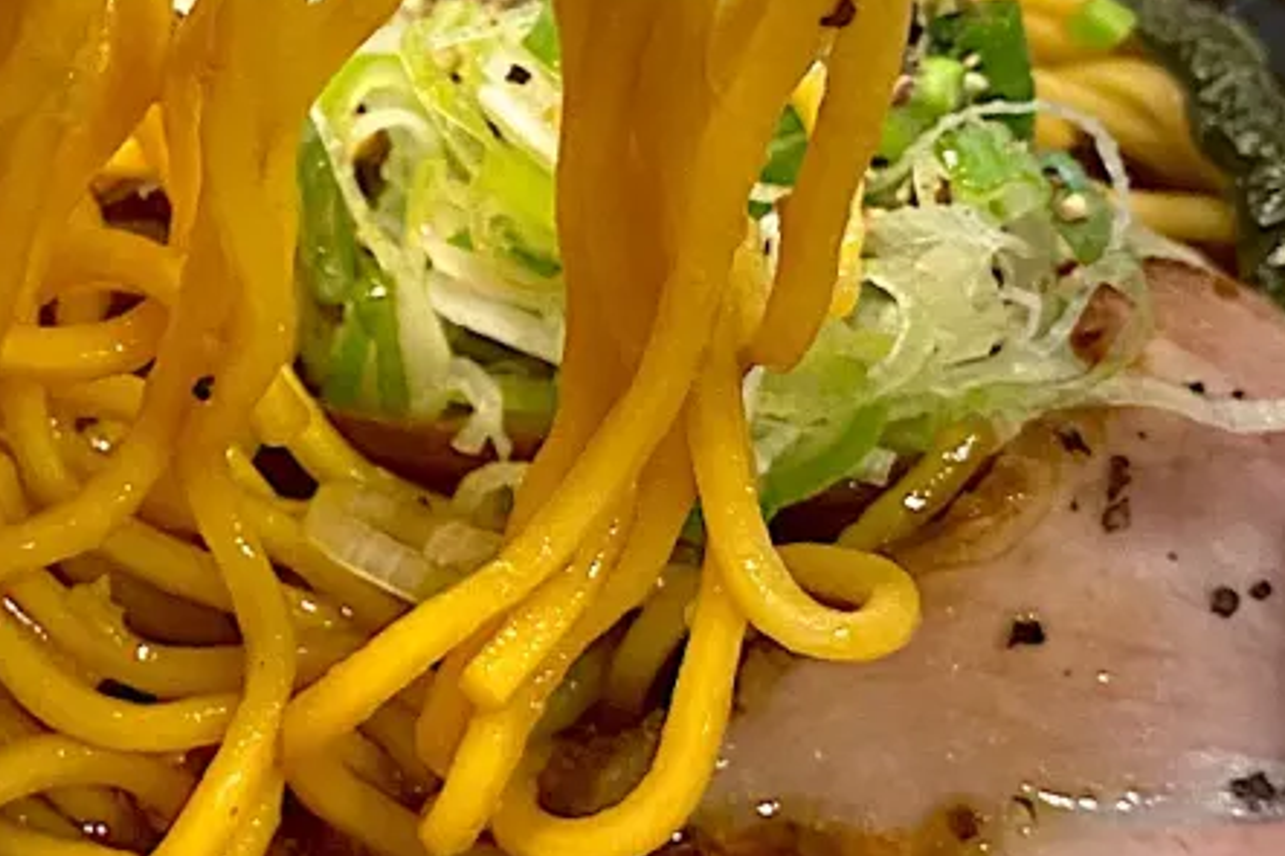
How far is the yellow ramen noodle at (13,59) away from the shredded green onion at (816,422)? approx. 3.6 inches
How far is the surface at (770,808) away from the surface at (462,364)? approx. 1.9 inches
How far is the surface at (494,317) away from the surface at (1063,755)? approx. 2.6 inches
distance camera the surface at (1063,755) approx. 12.6 inches
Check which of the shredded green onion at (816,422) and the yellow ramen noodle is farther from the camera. the shredded green onion
